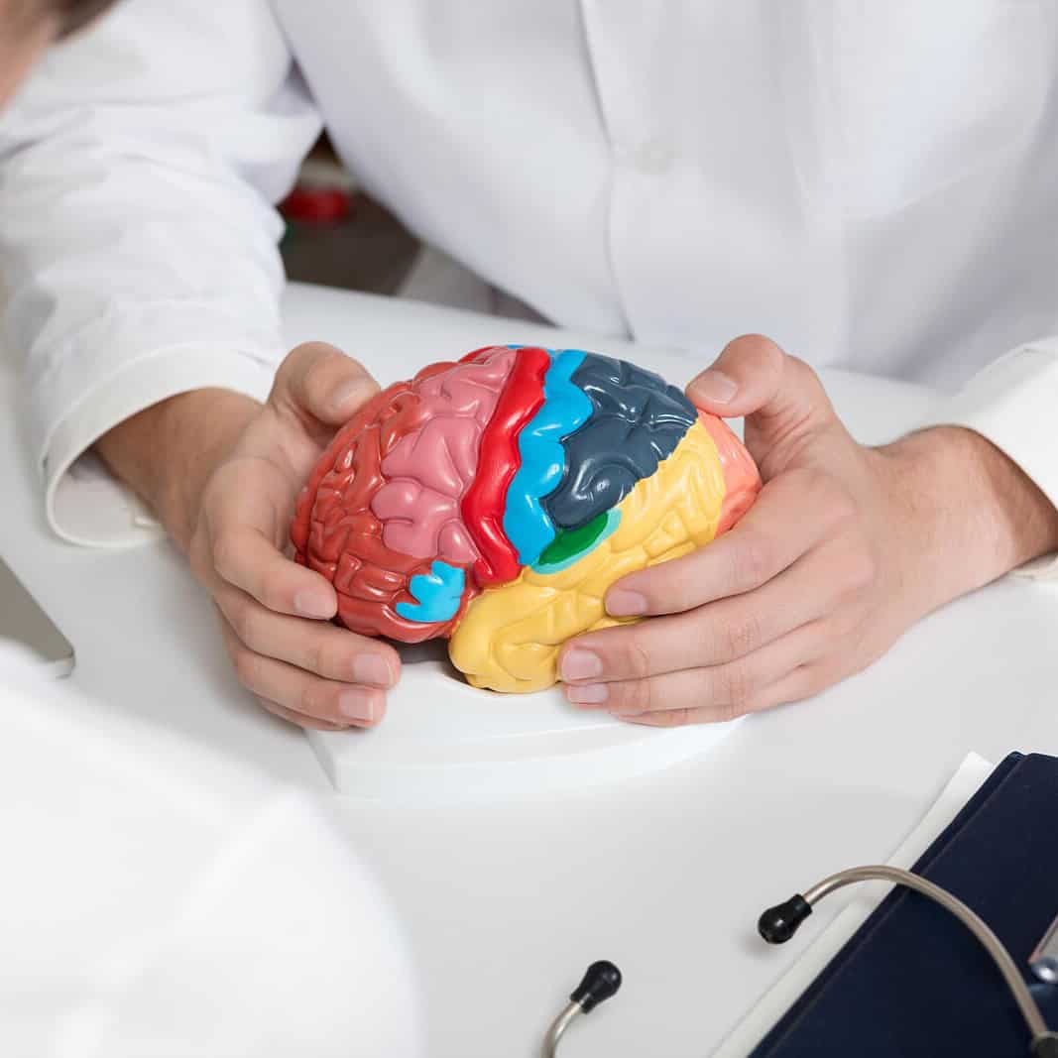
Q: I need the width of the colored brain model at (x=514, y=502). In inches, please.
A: The breadth of the colored brain model at (x=514, y=502) is about 6.1 inches.
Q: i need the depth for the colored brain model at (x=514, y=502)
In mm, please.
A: The colored brain model at (x=514, y=502) appears at a camera distance of 681 millimetres.
